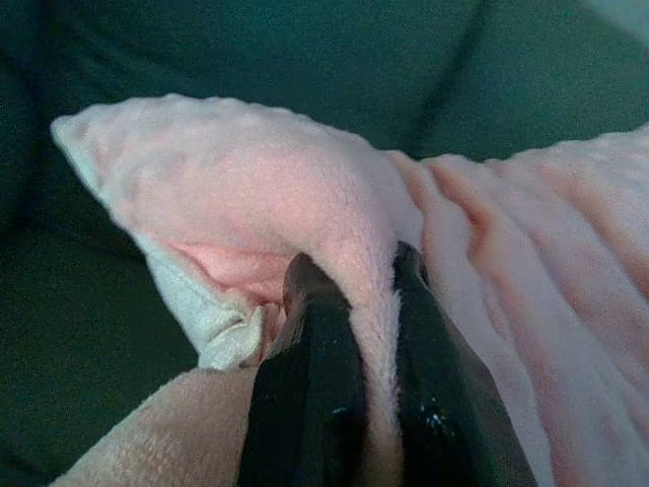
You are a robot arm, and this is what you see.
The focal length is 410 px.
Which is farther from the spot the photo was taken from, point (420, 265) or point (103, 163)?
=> point (103, 163)
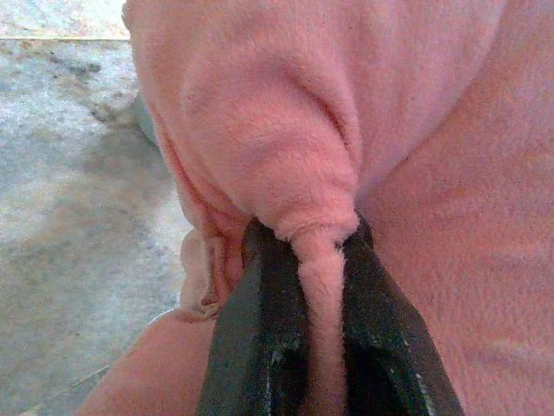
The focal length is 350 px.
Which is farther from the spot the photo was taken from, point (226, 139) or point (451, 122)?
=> point (451, 122)
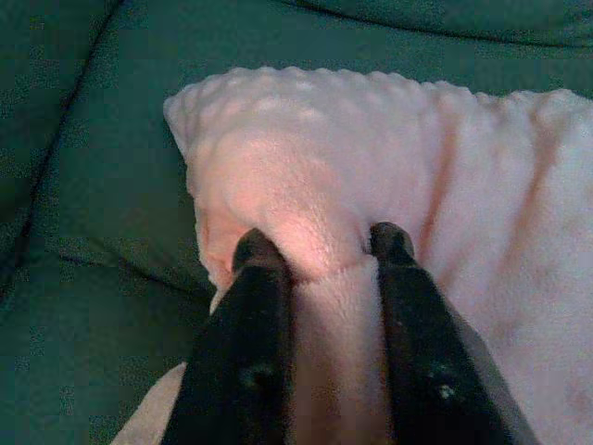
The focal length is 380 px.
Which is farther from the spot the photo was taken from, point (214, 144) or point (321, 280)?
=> point (214, 144)
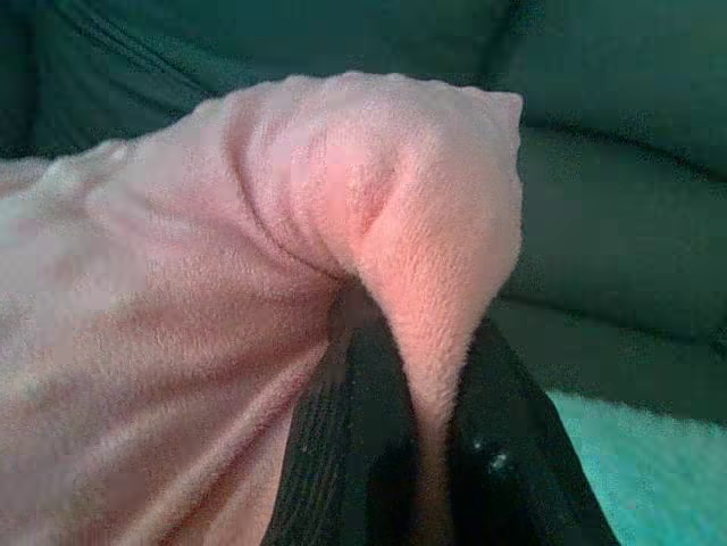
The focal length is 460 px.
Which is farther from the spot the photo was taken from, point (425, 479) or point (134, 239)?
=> point (134, 239)
